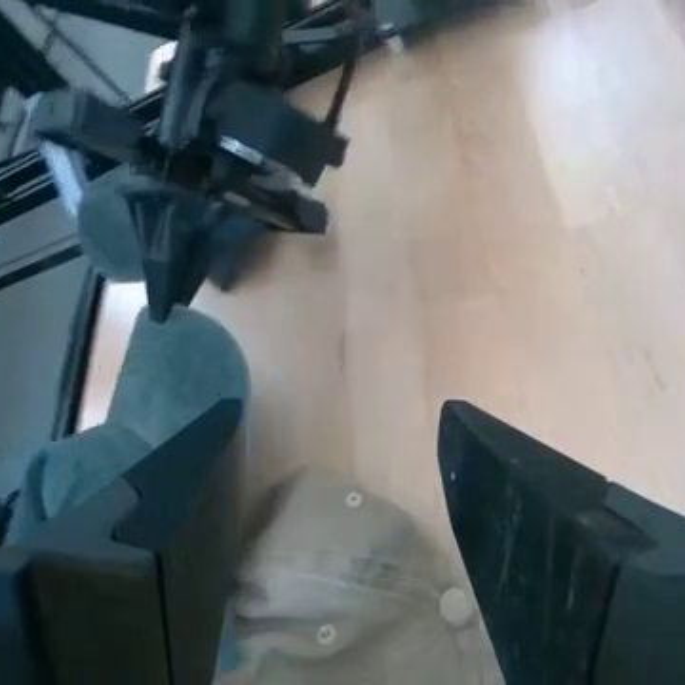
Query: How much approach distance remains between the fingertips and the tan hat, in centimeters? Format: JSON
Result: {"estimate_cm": 12.1}
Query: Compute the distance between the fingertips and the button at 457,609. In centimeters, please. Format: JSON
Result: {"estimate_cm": 20.2}
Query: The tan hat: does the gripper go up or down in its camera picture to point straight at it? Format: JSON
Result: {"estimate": "down"}
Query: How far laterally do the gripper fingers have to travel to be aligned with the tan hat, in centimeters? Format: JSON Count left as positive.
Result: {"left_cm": -2.1}
